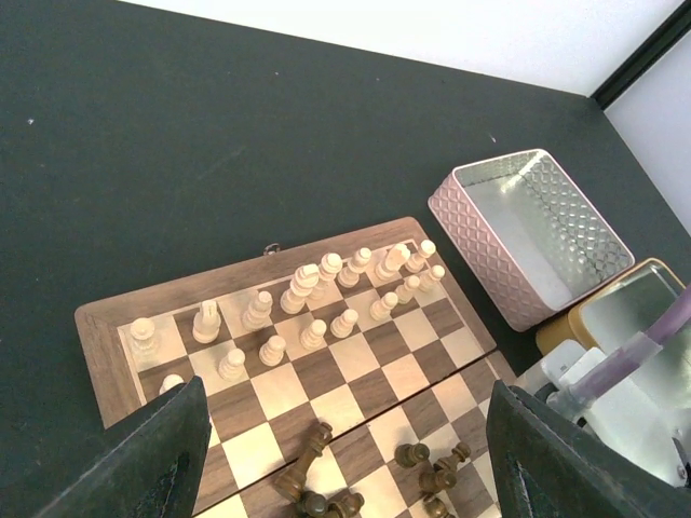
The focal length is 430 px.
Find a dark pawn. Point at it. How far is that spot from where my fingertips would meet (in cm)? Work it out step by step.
Where the fingertips would meet: pixel (349, 408), depth ≈ 9.6 cm
Dark pawn: pixel (408, 455), depth ≈ 27.3 cm
Ahead = object depth - fingertip depth = 27.3 - 9.6 = 17.7 cm
Right of the fingertips ≈ 3.9 cm
Down from the fingertips ≈ 9.3 cm
Distance = √(ahead² + right² + down²) = √(17.7² + 3.9² + 9.3²) = 20.4 cm
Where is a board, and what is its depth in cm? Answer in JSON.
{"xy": [343, 383], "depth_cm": 29.8}
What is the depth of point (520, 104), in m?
0.661
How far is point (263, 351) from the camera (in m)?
0.280
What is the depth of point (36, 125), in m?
0.346
